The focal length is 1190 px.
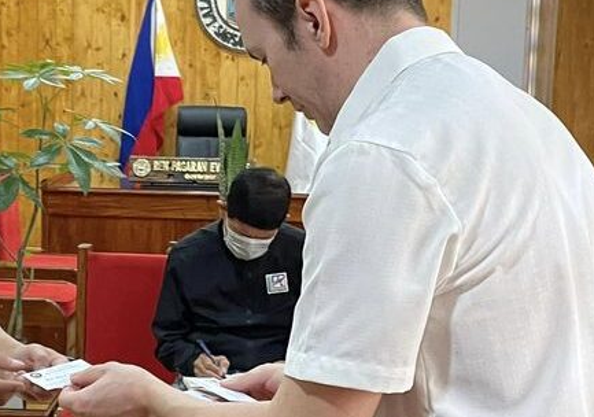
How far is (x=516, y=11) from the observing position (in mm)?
4078

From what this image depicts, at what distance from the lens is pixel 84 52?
919 cm

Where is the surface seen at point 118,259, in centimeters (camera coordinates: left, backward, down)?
(59, -387, 17)

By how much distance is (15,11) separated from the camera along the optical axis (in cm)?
917

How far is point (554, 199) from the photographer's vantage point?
1.09 metres

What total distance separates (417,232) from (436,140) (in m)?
0.08

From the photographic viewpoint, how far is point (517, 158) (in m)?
1.08

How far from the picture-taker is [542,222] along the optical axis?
1079 mm

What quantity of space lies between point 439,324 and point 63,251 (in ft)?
17.6

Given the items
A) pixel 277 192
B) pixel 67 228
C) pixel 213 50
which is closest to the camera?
pixel 277 192

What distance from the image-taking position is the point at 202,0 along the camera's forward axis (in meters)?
9.07

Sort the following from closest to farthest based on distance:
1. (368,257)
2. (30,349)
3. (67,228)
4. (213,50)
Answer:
1. (368,257)
2. (30,349)
3. (67,228)
4. (213,50)

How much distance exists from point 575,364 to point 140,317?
290 centimetres

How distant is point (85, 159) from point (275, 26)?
259cm

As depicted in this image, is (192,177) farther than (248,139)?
No

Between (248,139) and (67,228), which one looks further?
(248,139)

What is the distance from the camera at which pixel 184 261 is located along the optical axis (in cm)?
362

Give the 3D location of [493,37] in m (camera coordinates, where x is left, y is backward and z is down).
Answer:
(-0.66, -4.11, -0.58)

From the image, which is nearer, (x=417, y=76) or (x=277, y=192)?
(x=417, y=76)

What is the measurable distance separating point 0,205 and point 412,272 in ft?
9.04

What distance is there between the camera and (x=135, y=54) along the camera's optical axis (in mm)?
8350

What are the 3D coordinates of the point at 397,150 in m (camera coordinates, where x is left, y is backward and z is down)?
(-0.09, -1.04, -0.05)

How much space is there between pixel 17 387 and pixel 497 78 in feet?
2.99
